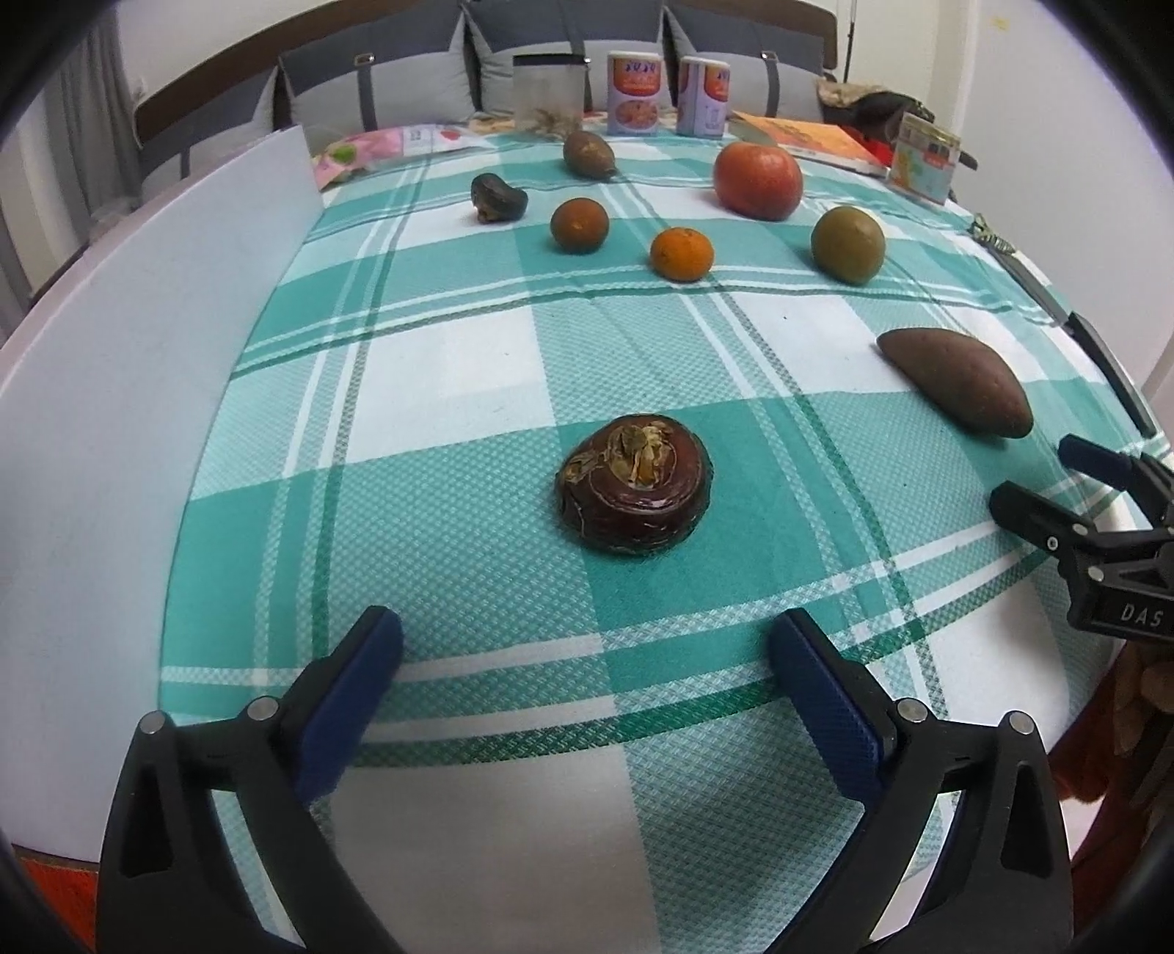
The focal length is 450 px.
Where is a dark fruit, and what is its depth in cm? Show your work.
Pixel: (633, 488)
Edges: (585, 542), (688, 430)
Size in the image = sqrt((688 - 585)^2 + (542 - 430)^2) = 152 px
Real size: about 4.2 cm
Distance from the camera = focal length * real size / size in the image = 450 * 4.2 / 152 = 12.4 cm
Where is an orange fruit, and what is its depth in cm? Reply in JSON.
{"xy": [682, 253], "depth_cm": 19.6}
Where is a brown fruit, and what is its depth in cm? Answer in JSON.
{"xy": [580, 223], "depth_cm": 21.1}
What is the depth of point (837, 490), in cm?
13.5
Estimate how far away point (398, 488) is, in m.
0.14
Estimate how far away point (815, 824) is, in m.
0.08
